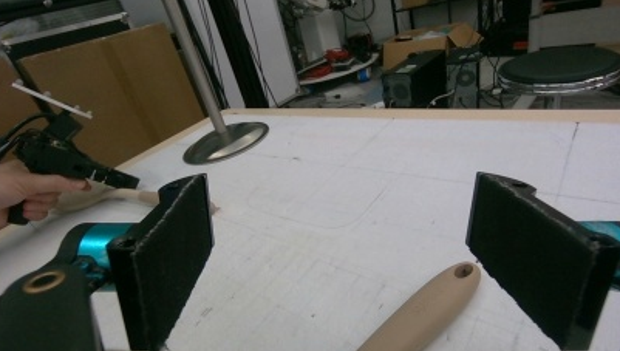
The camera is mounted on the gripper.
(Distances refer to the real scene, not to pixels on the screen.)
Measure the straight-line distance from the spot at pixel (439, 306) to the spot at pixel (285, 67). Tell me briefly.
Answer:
I get 2.638 m.
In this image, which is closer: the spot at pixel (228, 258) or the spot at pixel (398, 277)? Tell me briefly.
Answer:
The spot at pixel (398, 277) is in front.
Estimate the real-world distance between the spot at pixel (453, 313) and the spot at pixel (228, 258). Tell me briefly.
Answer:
My estimate is 0.187 m.
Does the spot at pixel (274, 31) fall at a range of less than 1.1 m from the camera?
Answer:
No.
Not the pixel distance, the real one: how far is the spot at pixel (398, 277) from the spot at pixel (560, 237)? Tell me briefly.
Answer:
They're about 0.175 m apart.
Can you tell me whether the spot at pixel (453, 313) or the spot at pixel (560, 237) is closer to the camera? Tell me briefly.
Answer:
The spot at pixel (560, 237) is the nearer one.
